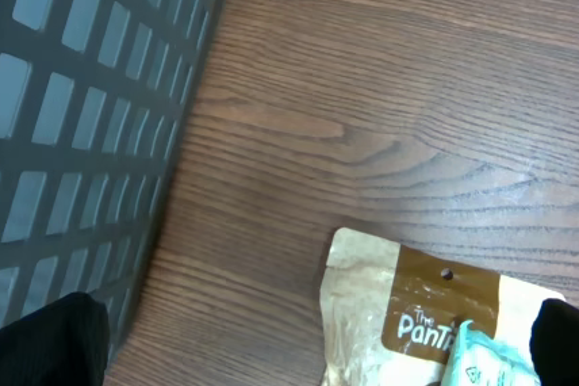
remaining gripper advance to the brown snack bag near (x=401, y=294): 13.7cm
lateral correction for the brown snack bag: 5.4cm to the right
